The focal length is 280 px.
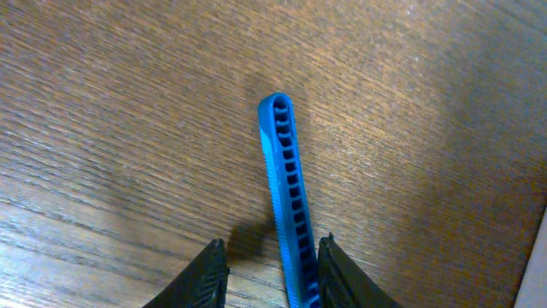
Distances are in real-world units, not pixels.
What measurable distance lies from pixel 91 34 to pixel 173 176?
0.059 m

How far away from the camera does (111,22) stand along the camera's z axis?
10.0 cm

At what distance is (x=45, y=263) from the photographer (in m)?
0.092

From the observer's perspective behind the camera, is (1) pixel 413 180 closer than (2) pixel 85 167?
No

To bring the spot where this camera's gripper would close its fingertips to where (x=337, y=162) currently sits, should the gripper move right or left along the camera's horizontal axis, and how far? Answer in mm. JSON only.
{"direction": "right", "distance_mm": 26}

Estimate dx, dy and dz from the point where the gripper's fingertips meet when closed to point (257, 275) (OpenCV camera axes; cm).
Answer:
(-0.5, 1.1, 0.8)

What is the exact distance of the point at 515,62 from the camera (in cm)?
12.9

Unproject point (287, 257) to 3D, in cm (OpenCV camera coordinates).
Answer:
(0.5, 3.6, 9.7)

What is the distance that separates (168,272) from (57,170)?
5.2cm

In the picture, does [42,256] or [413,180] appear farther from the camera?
[413,180]

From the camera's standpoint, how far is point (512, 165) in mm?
125

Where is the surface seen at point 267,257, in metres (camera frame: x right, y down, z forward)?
(-0.003, 0.039, 0.104)

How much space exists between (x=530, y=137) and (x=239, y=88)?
135 millimetres

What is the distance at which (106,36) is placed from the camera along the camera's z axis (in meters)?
0.100

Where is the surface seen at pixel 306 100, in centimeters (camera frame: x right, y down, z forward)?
(1.3, -2.2, 11.1)

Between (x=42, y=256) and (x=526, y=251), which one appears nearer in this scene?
(x=42, y=256)

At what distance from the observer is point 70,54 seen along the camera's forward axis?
0.097m

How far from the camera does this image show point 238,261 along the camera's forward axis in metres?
0.102

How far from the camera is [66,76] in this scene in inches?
3.81

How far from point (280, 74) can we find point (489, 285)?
5.00 inches

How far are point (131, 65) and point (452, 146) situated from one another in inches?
5.31

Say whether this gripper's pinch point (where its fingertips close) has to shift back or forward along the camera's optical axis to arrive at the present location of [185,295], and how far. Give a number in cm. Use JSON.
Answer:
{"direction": "back", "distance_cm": 3.6}

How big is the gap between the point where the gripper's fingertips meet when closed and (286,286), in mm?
16

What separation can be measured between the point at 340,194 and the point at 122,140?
8.4 cm

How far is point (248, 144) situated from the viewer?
0.347ft
